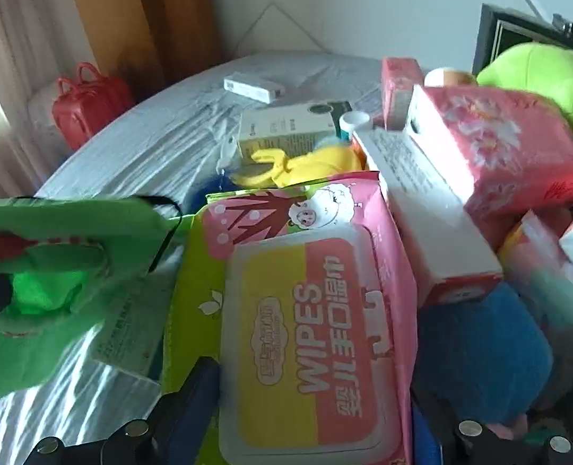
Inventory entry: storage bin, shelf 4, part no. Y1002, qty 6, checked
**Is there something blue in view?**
Yes, at the lower right

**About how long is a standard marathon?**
About 42.2 km

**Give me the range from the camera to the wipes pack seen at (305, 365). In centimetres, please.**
10.1 centimeters

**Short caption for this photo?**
Gripper view of a cluttered table

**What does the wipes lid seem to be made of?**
Hard plastic

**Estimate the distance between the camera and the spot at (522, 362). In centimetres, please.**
12.0 centimeters

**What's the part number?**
Y1002

